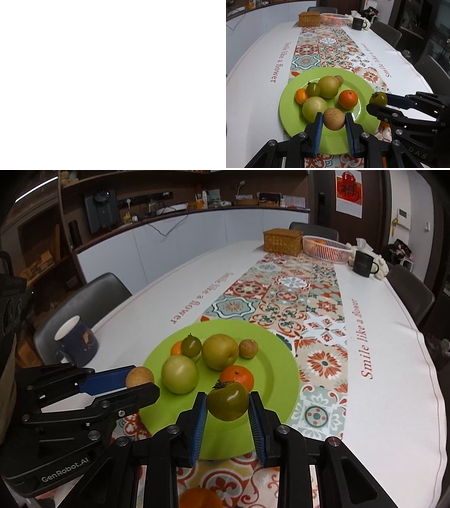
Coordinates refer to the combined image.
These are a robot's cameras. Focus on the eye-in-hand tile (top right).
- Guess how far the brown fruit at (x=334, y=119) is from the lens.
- approximately 4.0 in
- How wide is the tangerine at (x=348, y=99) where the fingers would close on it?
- approximately 1.6 in
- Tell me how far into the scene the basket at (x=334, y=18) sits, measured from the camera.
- approximately 25.6 in
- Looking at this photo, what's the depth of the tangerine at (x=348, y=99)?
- approximately 7.9 in
